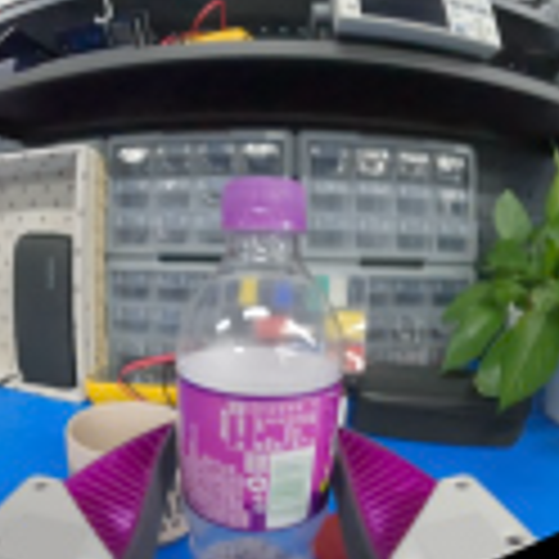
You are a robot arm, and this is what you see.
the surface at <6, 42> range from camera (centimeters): 45.3
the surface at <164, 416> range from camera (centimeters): 29.0
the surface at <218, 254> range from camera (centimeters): 54.8
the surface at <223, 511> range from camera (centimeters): 11.7
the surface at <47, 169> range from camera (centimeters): 49.6
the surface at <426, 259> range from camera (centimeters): 54.9
